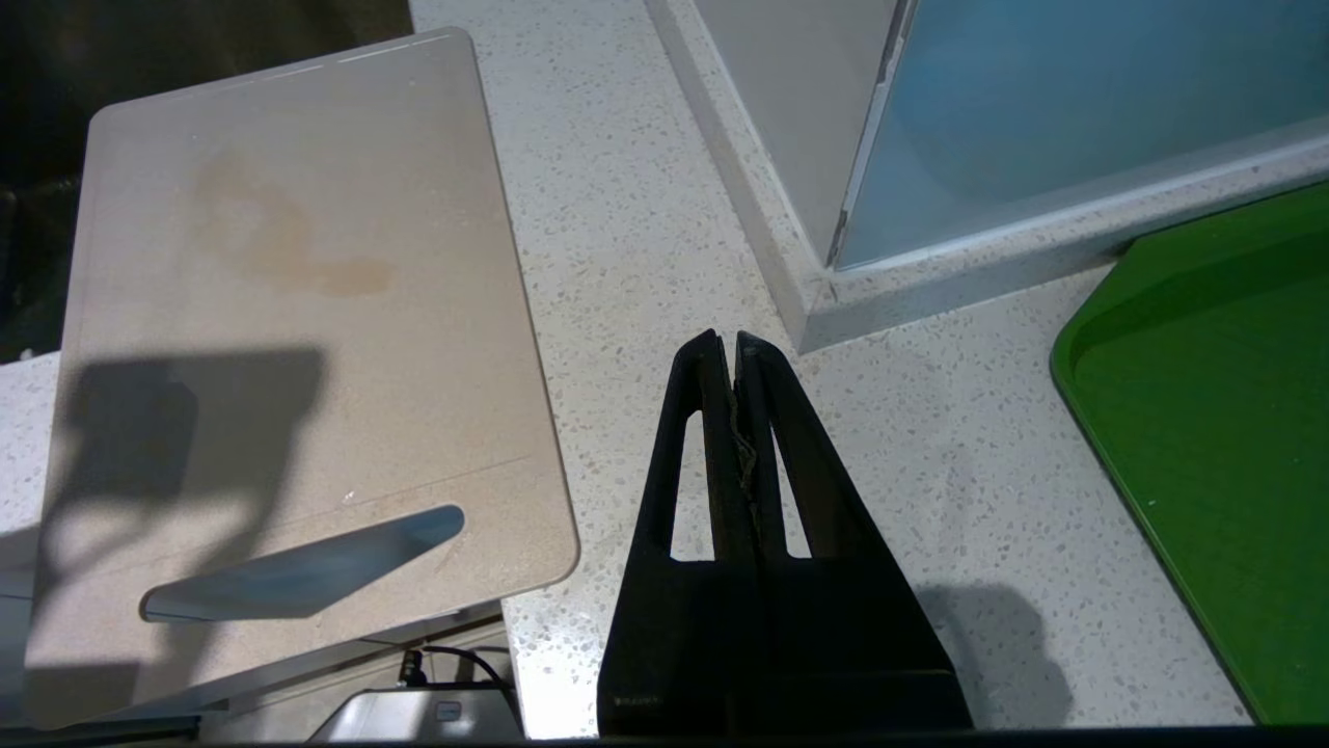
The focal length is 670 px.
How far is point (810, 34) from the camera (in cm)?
27.3
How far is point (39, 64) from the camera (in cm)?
64.7
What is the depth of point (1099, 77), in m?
0.258
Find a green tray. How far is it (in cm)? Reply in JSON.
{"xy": [1216, 415], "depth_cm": 34.2}
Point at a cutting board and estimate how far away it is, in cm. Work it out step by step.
Pixel: (301, 311)
Endpoints: (53, 420), (530, 317)
Span in the image = sqrt((530 - 53)**2 + (420 - 317)**2) = 488 px
Physical span ~ 27.3 cm
Distance = focal length * physical span / span in the image = 670 * 27.3 / 488 = 37.5 cm
